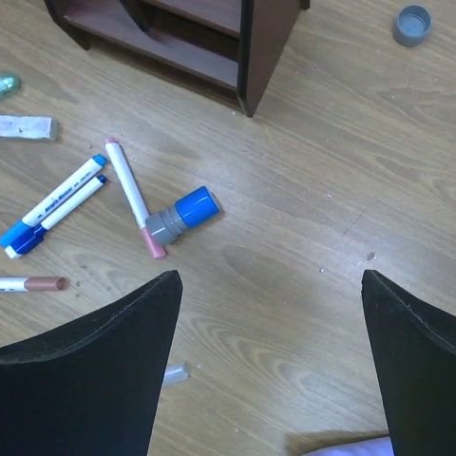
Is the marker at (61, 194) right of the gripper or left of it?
Left.
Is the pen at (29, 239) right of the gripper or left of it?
Left.
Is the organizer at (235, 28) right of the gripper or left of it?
Left.
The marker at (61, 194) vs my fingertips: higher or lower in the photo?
The marker at (61, 194) is higher in the photo.
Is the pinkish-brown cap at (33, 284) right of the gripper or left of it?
Left.
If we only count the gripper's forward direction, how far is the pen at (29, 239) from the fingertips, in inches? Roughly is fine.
Looks like 5 inches.
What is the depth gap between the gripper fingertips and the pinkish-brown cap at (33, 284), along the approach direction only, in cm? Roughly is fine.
10 centimeters or so.
